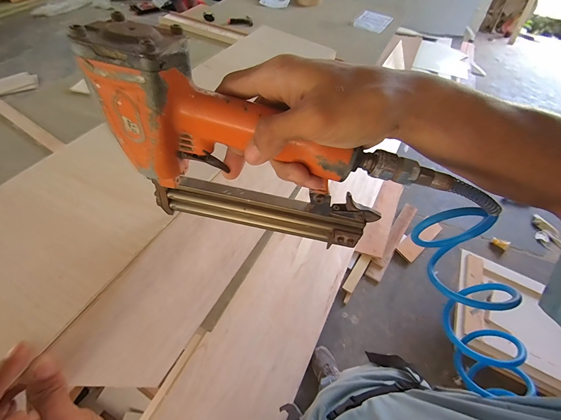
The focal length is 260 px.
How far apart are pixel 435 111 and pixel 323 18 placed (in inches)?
71.49

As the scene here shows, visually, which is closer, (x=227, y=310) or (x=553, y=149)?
(x=553, y=149)

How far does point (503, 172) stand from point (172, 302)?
17.46 inches

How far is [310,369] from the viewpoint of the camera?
122.0 cm

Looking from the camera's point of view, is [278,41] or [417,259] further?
[417,259]

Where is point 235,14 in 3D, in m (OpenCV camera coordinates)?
(-0.284, -1.226, 1.648)

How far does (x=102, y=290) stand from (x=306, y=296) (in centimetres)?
102.4

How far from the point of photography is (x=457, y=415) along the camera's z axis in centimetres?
29.0

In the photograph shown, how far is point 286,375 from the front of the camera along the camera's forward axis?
1.080 metres

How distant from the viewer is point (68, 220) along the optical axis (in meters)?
0.282

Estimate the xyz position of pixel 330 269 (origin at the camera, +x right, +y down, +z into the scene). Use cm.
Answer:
(26.5, 31.7, 139.0)

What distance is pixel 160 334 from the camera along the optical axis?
427 millimetres

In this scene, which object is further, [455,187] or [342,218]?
[342,218]

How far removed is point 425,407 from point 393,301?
4.019ft

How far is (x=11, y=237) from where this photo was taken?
26.4 cm

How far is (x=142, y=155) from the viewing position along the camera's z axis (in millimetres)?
212

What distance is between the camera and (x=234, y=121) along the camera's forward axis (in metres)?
0.197

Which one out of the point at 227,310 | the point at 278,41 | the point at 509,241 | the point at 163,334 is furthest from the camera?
the point at 509,241

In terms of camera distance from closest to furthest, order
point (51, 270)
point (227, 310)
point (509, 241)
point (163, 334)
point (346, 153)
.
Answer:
point (346, 153) < point (51, 270) < point (163, 334) < point (227, 310) < point (509, 241)

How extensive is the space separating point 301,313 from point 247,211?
1005mm

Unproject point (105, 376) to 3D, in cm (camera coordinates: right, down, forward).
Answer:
(-22.2, 21.1, 33.3)

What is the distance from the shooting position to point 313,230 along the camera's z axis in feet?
0.898
